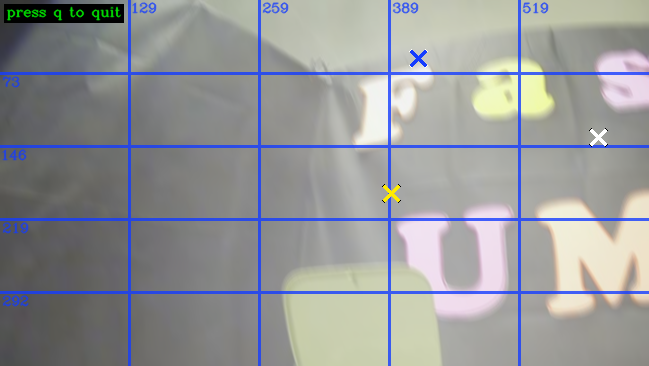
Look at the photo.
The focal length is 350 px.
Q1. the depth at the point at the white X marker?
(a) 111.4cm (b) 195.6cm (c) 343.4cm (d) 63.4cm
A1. d

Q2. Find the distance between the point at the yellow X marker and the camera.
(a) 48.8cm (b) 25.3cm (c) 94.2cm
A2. c

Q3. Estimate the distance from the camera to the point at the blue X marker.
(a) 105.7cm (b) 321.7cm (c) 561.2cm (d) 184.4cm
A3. a

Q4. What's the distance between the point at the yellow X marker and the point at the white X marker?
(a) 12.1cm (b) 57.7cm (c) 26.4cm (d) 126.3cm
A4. b

